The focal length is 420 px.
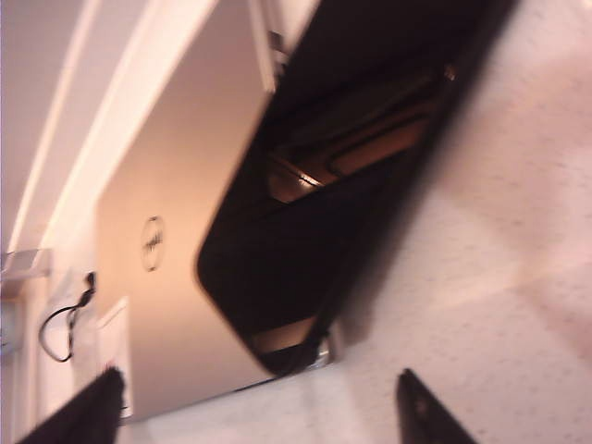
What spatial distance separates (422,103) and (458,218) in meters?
0.04

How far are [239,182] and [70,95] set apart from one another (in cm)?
44.2

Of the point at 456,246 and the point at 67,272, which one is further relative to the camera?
the point at 67,272

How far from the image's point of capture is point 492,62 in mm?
140

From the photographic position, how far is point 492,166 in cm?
13.6

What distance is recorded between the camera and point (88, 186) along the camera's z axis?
58.6 cm

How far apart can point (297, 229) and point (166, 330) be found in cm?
15.2

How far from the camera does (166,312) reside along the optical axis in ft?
0.92

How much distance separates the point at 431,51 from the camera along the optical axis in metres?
0.14

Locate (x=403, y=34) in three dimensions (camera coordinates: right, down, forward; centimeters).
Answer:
(3.7, -6.7, 15.3)

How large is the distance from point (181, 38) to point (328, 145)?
0.26 meters

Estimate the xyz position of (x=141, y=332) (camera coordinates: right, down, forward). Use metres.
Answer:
(-0.118, 0.083, 0.313)

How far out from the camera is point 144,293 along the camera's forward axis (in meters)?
0.31

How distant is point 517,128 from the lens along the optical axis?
132 mm

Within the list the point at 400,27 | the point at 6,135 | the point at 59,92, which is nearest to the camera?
the point at 400,27

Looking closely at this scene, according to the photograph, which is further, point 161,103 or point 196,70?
point 161,103

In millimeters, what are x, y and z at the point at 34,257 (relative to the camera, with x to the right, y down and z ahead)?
(-501, 70, 794)

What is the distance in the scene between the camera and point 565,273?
117 millimetres

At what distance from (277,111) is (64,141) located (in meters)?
0.55

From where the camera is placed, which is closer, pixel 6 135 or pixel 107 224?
pixel 107 224

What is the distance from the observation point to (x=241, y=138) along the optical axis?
0.22 meters

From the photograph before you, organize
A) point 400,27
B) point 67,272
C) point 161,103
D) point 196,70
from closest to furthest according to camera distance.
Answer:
point 400,27
point 196,70
point 161,103
point 67,272

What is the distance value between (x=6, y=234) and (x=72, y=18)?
58.9 centimetres
